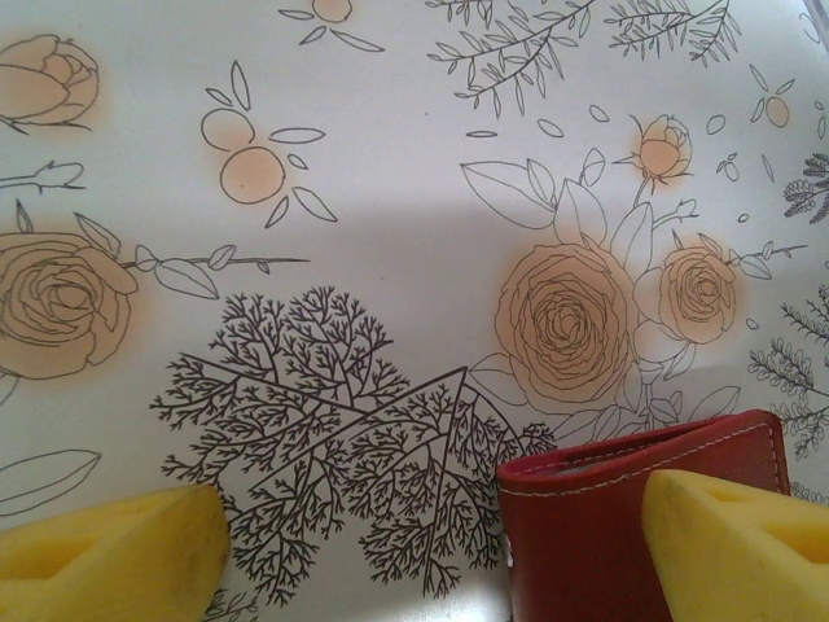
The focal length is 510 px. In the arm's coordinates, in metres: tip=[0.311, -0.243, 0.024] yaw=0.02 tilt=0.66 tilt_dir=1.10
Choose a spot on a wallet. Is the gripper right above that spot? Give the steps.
Wallet: at (571, 502)
Spot straight below the gripper: (408, 483)
Error right in the picture ~ 0.024 m
Error up in the picture ~ -0.001 m
Picture right, in the arm's axes = (cos(yaw), sin(yaw)) = (cos(0.02), sin(0.02)) = (1.000, 0.020)
Picture up, in the arm's axes = (-sin(yaw), cos(yaw)) = (-0.020, 1.000)
Move = error right * picture right + error up * picture up = 0.024 * (1.000, 0.020) + (-0.001) * (-0.020, 1.000) = (0.024, -0.001) m
Goal = tip + move = (0.311, -0.243) + (0.024, -0.001) = (0.335, -0.244) m
Distance to move = sqrt(0.024**2 + (-0.001)**2) = 0.024 m
Lined up (within 0.02 m)? 0.024 >= 0.02, so no
